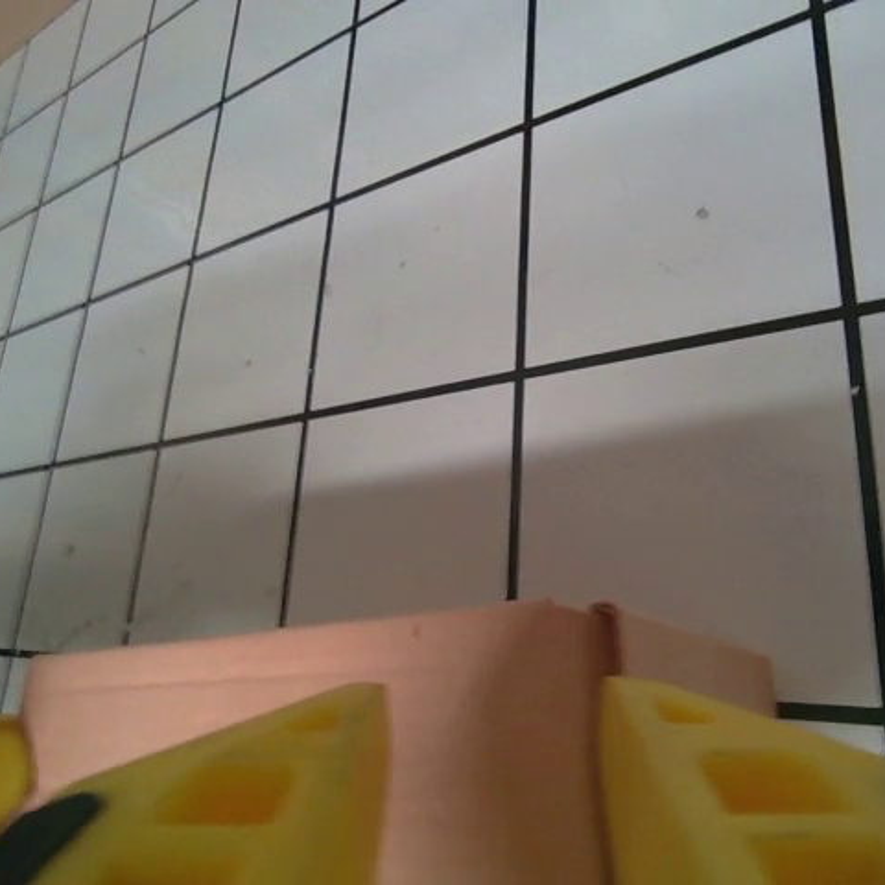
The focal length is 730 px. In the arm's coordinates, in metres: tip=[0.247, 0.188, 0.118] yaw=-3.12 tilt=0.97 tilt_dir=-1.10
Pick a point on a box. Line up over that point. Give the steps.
Box: pixel (495, 778)
Going straight down, the gripper lands at: (526, 719)
Gap right in the picture ~ -0.005 m
Gap up in the picture ~ -0.008 m
Picture right, in the arm's axes = (cos(yaw), sin(yaw)) = (cos(-3.12), sin(-3.12)) = (-1.000, -0.022)
Picture up, in the arm's axes = (-sin(yaw), cos(yaw)) = (0.022, -1.000)
Move = gap right * picture right + gap up * picture up = -0.005 * (-1.000, -0.022) + (-0.008) * (0.022, -1.000) = (0.005, 0.008) m
Goal = tip + move = (0.247, 0.188) + (0.005, 0.008) = (0.252, 0.196) m
Length of the move = sqrt(0.005**2 + 0.008**2) = 0.009 m
Lined up before the move (within 0.02 m)? 0.009 < 0.02, so yes
